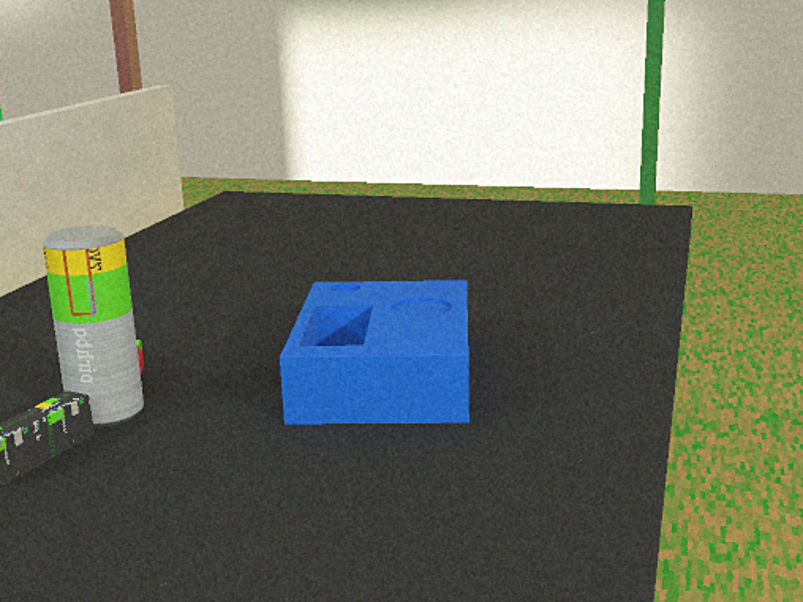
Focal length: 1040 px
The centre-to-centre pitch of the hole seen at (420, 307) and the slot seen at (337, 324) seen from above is 7.1 centimetres.
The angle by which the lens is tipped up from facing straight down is 72°.
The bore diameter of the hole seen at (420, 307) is 4.9 centimetres.
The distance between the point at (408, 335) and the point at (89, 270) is 22.2 centimetres.
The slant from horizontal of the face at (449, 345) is 0°.
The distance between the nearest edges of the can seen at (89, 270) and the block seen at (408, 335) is 10.6 centimetres.
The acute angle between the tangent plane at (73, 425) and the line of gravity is 0°.
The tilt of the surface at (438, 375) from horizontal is 90°.
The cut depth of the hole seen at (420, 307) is 0.4 centimetres.
